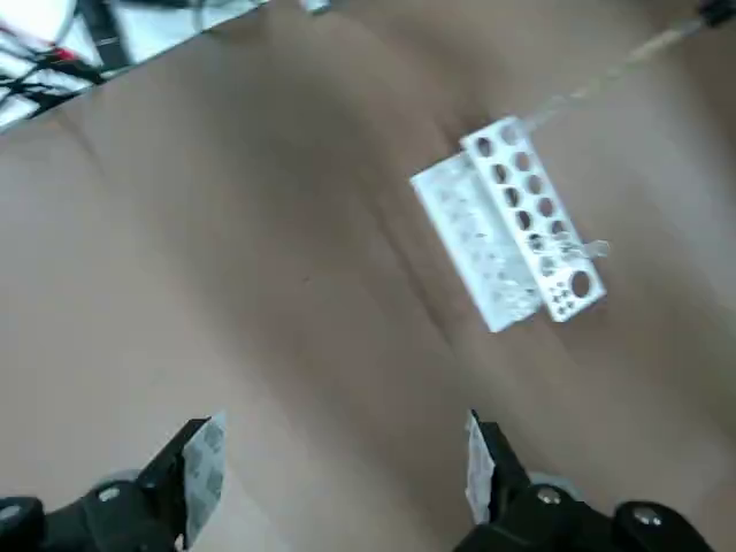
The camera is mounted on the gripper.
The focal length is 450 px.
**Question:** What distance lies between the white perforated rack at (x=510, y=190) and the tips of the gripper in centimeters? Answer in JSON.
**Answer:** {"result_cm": 44.6}

